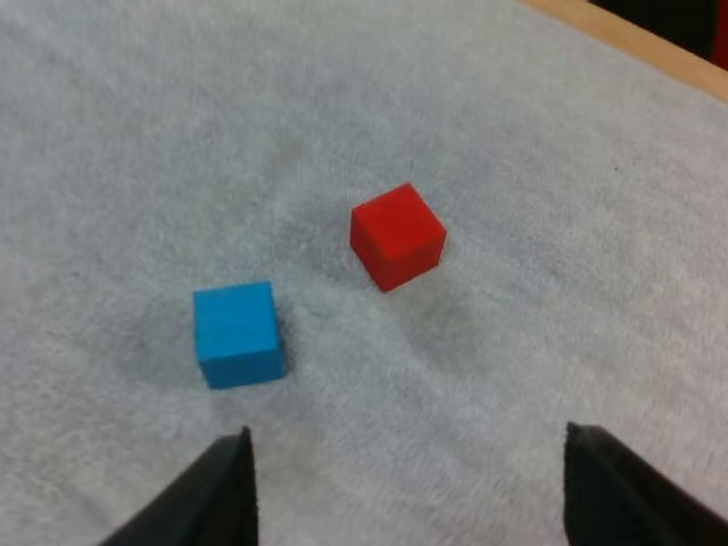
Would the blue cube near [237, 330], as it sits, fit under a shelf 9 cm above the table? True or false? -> true
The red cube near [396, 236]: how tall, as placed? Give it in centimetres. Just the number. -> 3.8
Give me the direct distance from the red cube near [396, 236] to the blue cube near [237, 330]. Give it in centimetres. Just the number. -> 9.7
